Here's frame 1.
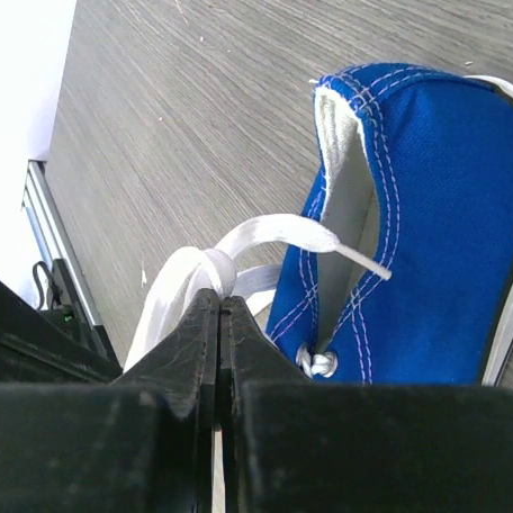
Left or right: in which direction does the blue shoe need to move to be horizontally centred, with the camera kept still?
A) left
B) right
A
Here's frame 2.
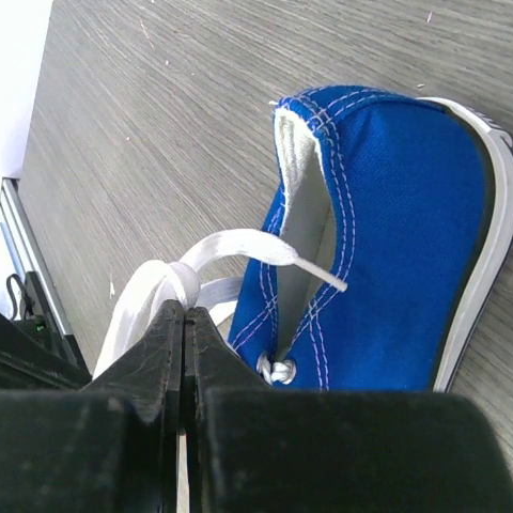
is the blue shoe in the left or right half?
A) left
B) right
B
